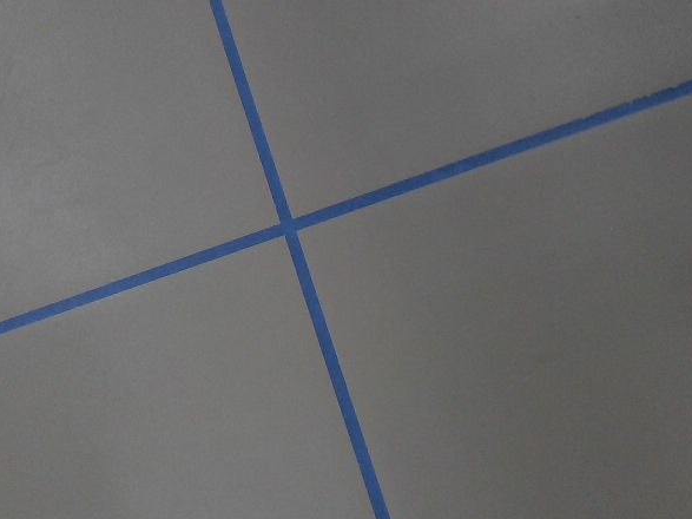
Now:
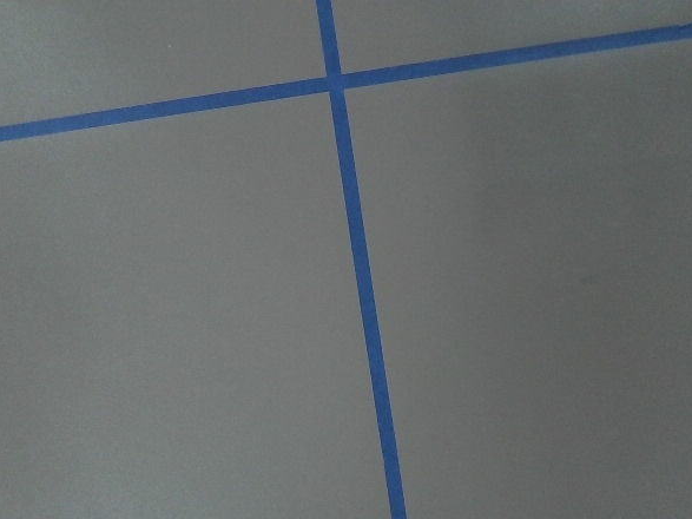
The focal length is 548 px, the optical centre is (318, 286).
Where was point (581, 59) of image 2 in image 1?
[497, 165]
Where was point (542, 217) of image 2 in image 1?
[489, 310]
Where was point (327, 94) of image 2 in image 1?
[283, 238]
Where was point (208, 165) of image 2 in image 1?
[195, 314]
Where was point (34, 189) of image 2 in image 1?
[62, 357]
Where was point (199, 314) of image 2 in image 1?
[206, 442]
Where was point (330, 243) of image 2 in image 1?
[306, 363]
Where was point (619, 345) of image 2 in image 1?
[586, 416]
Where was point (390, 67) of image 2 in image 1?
[332, 205]
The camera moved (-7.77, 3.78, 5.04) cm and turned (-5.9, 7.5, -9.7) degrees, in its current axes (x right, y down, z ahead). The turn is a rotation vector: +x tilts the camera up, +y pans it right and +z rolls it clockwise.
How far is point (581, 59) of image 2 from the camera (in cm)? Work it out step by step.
Match in image 1: (497, 165)
Lens distortion: small
Without the rotation = (497, 165) rotated by (5.9, -7.5, 9.7) degrees = (446, 136)
Disparity in x = 446 - 581 = -135 px
Pixels from centre = 446 - 318 = 128 px
Depth = (focal length * move right - pixels from centre * move ahead) / disparity = (548 * (-7.77) - 128 * 5.04) / (-135) = (-4257.96 - 645.12) / (-135) = -4903.08 / (-135) = 36.3 cm
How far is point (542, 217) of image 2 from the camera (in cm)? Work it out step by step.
Match in image 1: (489, 310)
Lens distortion: small
Without the rotation = (489, 310) rotated by (5.9, -7.5, 9.7) degrees = (411, 275)
Disparity in x = 411 - 542 = -131 px
Pixels from centre = 411 - 318 = 93 px
Depth = (focal length * move right - pixels from centre * move ahead) / disparity = (548 * (-7.77) - 93 * 5.04) / (-131) = (-4257.96 - 468.72) / (-131) = -4726.68 / (-131) = 36.1 cm
